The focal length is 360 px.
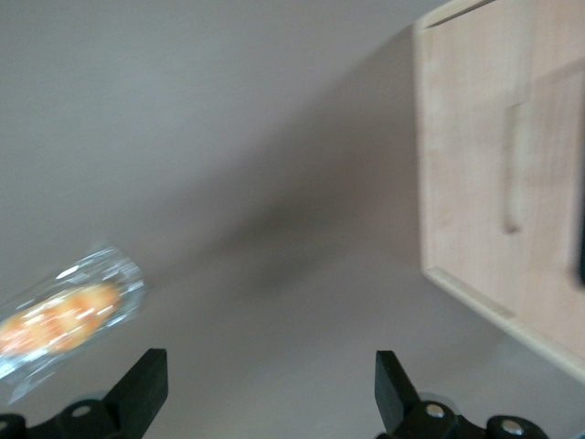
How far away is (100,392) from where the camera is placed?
0.45m

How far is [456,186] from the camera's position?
1.394 feet

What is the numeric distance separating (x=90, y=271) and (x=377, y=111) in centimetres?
39.7

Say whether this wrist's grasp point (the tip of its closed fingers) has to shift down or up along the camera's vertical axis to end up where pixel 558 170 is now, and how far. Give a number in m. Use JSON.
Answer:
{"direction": "up", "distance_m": 0.098}

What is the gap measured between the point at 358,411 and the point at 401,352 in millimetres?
118

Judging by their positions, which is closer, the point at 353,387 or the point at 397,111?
the point at 397,111

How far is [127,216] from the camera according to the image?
40.8 cm

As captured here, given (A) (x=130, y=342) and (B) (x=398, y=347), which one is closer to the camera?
(A) (x=130, y=342)

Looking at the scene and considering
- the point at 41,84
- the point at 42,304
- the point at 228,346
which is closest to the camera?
the point at 41,84

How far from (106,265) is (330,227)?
279 mm

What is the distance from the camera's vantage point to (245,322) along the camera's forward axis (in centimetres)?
47.8

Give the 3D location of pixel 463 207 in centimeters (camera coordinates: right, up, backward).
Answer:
(20.0, 2.0, -41.9)

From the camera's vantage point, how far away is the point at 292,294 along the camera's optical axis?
1.593ft

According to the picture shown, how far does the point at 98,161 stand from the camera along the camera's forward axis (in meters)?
0.39

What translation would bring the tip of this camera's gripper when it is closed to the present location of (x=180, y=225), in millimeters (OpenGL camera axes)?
(-125, 51, -262)

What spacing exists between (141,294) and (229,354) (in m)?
0.15

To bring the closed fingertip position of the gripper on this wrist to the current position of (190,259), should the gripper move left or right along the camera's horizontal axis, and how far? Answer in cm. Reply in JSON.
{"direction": "left", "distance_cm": 11.7}

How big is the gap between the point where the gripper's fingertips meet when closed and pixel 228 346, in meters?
0.35

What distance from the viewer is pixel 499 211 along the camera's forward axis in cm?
36.8

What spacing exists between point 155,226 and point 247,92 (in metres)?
0.19

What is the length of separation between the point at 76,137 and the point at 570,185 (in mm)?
473

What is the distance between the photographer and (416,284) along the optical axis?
1.748 feet

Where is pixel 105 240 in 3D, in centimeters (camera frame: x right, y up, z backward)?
(-21.9, -1.8, -40.8)

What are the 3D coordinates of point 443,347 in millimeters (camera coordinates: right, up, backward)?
(244, -201, -578)

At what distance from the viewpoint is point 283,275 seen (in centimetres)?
47.5

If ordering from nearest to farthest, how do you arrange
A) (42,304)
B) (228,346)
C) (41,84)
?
1. (41,84)
2. (42,304)
3. (228,346)
